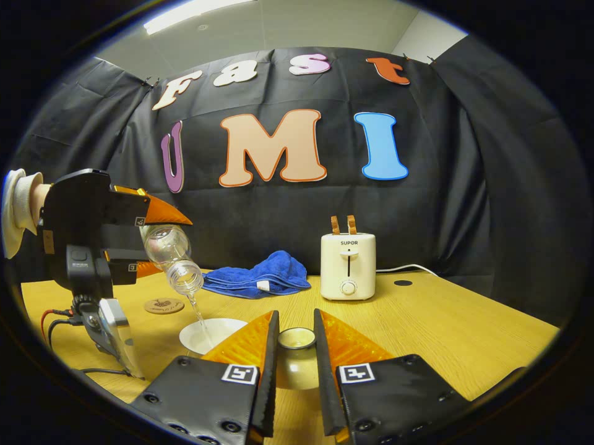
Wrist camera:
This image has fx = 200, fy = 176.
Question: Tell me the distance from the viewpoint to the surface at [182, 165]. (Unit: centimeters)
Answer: 72 centimeters

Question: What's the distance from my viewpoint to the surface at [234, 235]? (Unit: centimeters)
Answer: 72 centimeters

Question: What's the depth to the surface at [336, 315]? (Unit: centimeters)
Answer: 35 centimeters

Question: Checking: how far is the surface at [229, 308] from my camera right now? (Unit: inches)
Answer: 15 inches

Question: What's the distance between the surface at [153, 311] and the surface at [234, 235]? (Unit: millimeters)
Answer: 464 millimeters

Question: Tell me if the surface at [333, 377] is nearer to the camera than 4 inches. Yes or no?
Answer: yes

